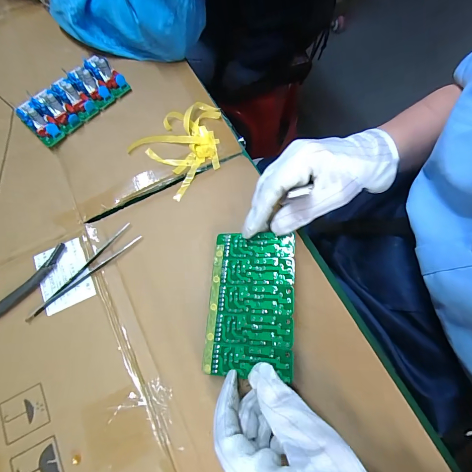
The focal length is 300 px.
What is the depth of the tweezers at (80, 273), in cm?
30.9
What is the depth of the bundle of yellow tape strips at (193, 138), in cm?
36.0
